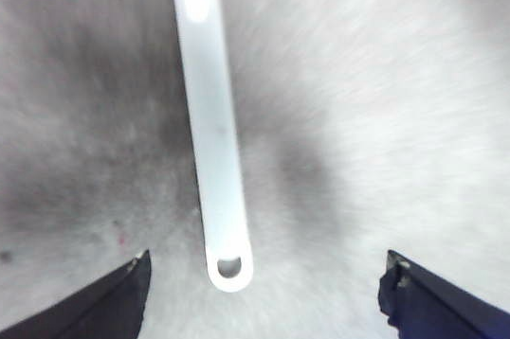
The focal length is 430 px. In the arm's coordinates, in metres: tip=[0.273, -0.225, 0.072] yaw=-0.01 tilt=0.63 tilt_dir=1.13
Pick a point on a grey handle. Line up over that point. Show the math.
Grey handle: at (214, 122)
Where the gripper would land: (226, 268)
Error right in the picture ≈ -0.011 m
Error up in the picture ≈ 0.061 m
Picture right, in the arm's axes = (cos(yaw), sin(yaw)) = (cos(-0.01), sin(-0.01)) = (1.000, -0.010)
Picture up, in the arm's axes = (-sin(yaw), cos(yaw)) = (0.010, 1.000)
Move = error right * picture right + error up * picture up = -0.011 * (1.000, -0.010) + 0.061 * (0.010, 1.000) = (-0.010, 0.061) m
New position = tip + move = (0.273, -0.225) + (-0.010, 0.061) = (0.263, -0.164) m
Length of the move = sqrt((-0.010)^2 + 0.061^2) = 0.062 m
Already lined up (within 0.02 m)? 0.062 >= 0.02, so no
